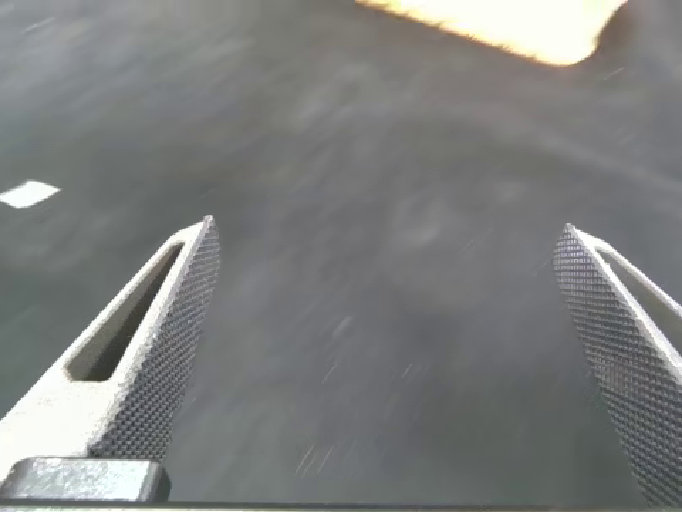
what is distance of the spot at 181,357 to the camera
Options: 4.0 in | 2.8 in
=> 4.0 in
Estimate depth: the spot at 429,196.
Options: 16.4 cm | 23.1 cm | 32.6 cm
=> 32.6 cm
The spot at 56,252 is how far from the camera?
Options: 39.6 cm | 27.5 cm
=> 27.5 cm
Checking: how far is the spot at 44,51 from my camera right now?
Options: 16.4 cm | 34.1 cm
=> 34.1 cm
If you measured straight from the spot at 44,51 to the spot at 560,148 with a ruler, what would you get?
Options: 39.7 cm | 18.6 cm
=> 39.7 cm
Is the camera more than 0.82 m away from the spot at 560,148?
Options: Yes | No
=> No
